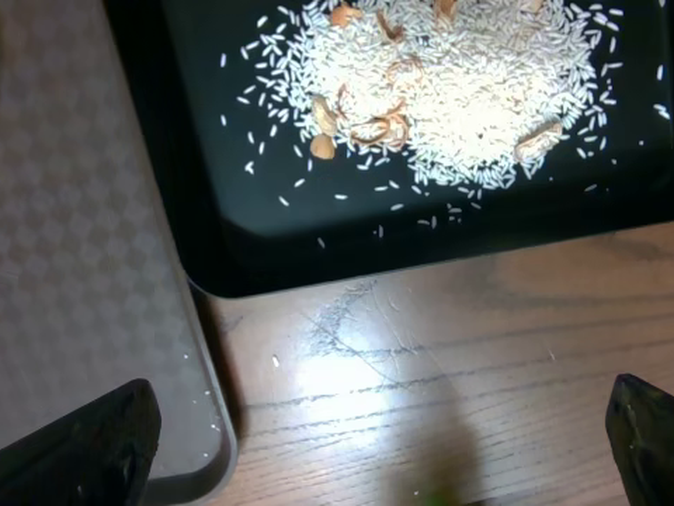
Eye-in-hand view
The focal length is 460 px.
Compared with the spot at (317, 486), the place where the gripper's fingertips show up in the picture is higher.
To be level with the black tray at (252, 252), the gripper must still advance 16.7 centimetres.
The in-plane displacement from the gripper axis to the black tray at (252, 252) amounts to 7.1 centimetres to the left and 3.9 centimetres down.
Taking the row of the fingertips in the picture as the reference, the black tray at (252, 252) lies above it.
